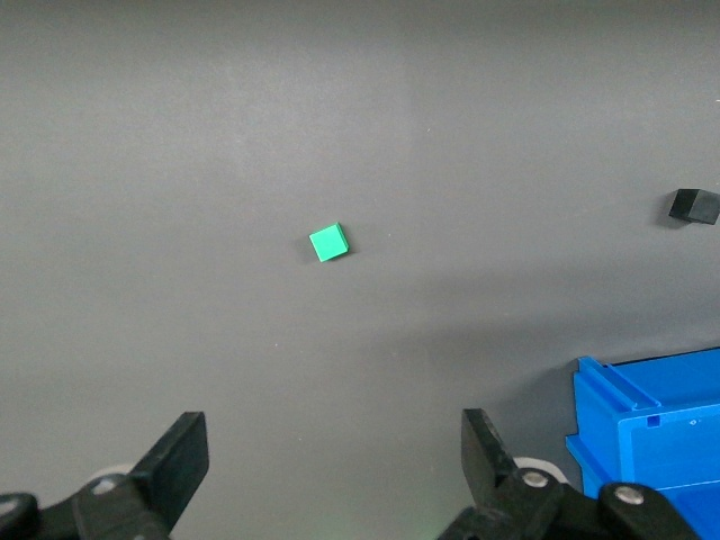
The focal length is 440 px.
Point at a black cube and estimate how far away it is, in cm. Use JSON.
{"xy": [693, 206], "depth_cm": 50.6}
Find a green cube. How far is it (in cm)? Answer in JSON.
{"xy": [327, 242], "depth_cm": 55.1}
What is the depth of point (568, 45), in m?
0.507
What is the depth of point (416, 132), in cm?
53.0
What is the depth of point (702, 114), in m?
0.520
